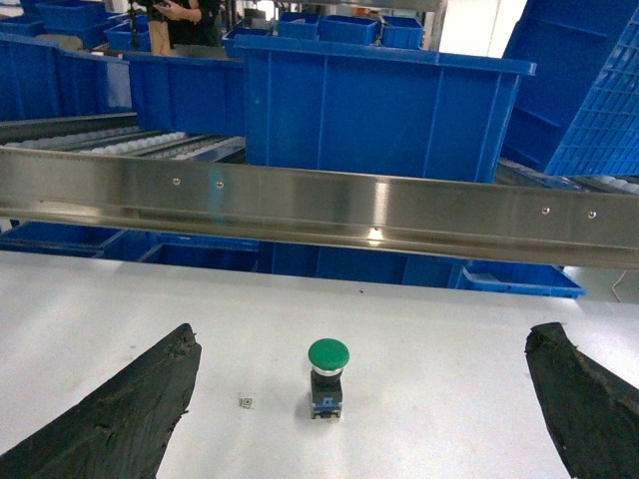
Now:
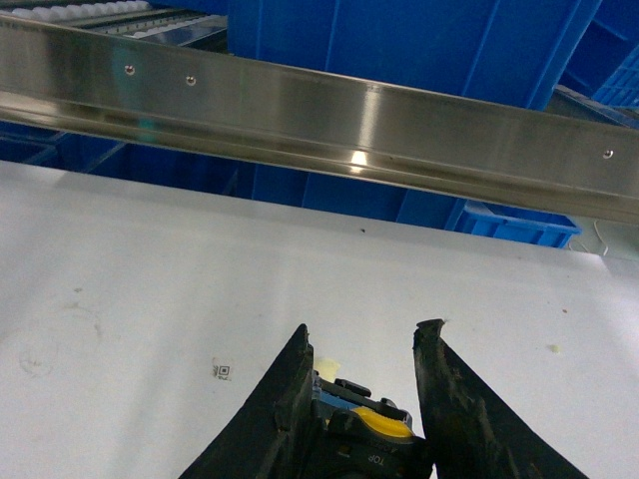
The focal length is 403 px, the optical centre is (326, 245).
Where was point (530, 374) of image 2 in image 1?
[510, 399]
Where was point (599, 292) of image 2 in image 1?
[575, 330]
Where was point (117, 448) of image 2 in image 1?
[164, 461]
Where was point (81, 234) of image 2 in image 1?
[134, 306]
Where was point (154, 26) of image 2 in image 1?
[189, 149]
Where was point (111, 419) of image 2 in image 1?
hidden
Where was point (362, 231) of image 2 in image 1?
[361, 292]
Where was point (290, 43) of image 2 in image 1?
[290, 153]
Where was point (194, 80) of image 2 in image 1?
[222, 184]
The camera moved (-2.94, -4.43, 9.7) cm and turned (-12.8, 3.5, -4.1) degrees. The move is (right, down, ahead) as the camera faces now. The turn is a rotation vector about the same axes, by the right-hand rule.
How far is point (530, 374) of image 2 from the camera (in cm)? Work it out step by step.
Match in image 1: (510, 399)
Lens distortion: small
Corrected for the turn = (510, 399) rotated by (12.8, -3.5, 4.1) degrees = (464, 311)
Shift in x = 464 - 530 = -66 px
Pixels from centre = 464 - 326 = 138 px
Depth = (focal length * move right - pixels from centre * move ahead) / shift = (403 * (-2.94) - 138 * 9.7) / (-66) = (-1184.82 - 1338.6) / (-66) = -2523.42 / (-66) = 38.2 cm
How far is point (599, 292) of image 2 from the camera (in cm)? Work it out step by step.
Match in image 1: (575, 330)
Lens distortion: small
Corrected for the turn = (575, 330) rotated by (12.8, -3.5, 4.1) degrees = (533, 253)
Shift in x = 533 - 599 = -66 px
Pixels from centre = 533 - 326 = 207 px
Depth = (focal length * move right - pixels from centre * move ahead) / shift = (403 * (-2.94) - 207 * 9.7) / (-66) = (-1184.82 - 2007.9) / (-66) = -3192.72 / (-66) = 48.4 cm
